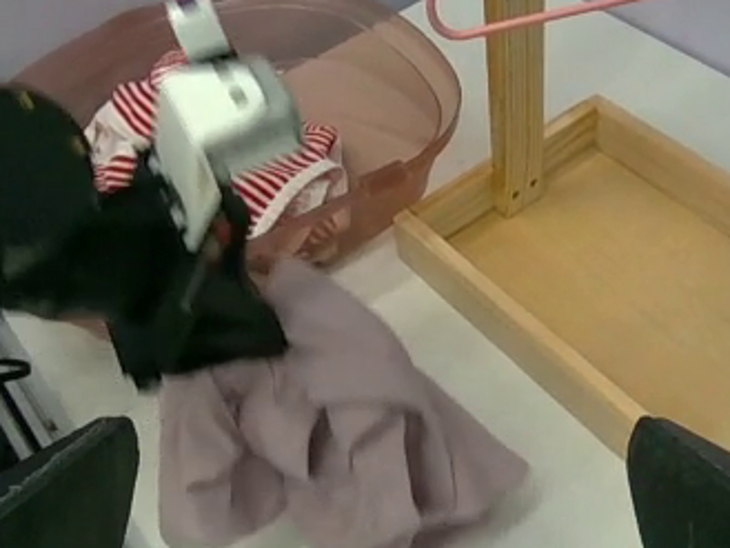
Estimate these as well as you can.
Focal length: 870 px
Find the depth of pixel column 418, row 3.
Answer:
105.3 cm.
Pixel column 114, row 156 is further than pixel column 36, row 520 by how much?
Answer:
62.3 cm.
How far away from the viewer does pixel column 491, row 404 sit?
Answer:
65.7 cm.
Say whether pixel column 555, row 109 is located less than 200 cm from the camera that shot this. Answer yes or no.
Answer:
Yes.
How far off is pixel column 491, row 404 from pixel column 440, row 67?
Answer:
30.5 cm.
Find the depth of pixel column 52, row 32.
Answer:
83.7 cm.
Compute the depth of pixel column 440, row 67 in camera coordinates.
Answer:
77.2 cm.
